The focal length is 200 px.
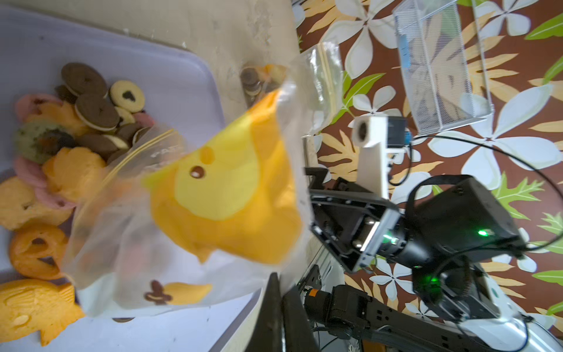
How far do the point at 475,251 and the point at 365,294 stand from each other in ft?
0.912

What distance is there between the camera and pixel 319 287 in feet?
1.814

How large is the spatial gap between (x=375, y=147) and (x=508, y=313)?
0.249 m

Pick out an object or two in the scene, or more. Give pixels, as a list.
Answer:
- bag [213,189]

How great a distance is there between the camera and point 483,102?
45.9 centimetres

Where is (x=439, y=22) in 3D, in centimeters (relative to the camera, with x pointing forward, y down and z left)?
(47.2, -34.1, -38.2)

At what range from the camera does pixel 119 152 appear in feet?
0.591

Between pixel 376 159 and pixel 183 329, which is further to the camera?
pixel 183 329

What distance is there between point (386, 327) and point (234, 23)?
23.81 inches

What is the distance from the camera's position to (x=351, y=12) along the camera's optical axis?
22.41 inches

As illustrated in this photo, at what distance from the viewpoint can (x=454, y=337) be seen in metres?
0.346

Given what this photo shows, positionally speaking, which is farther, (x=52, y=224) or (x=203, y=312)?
(x=203, y=312)

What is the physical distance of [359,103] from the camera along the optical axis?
608 millimetres

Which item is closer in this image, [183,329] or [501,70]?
[183,329]

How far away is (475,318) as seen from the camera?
0.225 m

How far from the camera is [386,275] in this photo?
666 millimetres

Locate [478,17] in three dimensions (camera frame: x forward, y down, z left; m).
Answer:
(0.438, -0.326, -0.440)

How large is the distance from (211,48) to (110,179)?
249 mm
